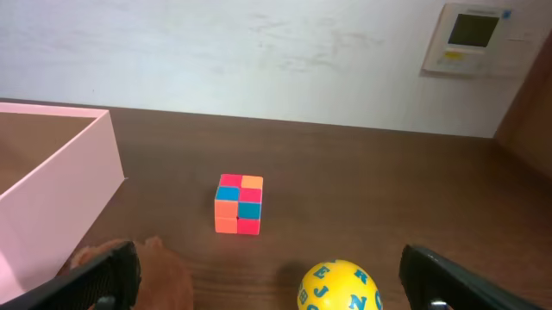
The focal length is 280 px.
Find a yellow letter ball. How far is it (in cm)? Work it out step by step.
Pixel: (338, 288)
Edges: (300, 285), (374, 285)
Size in pixels = 374 - 300 = 74 px
Actual size: about 5.7 cm
Depth = focal length * actual size / size in pixels = 280 * 5.7 / 74 = 21.6 cm
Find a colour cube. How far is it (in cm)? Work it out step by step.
Pixel: (238, 199)
Edges: (236, 232), (240, 175)
Size in pixels = sqrt((240 - 236)^2 + (232 - 175)^2) = 57 px
Actual size: about 6.7 cm
Depth = focal length * actual size / size in pixels = 280 * 6.7 / 57 = 32.9 cm
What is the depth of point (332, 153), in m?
0.52
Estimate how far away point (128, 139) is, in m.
0.49
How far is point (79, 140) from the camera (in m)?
0.28
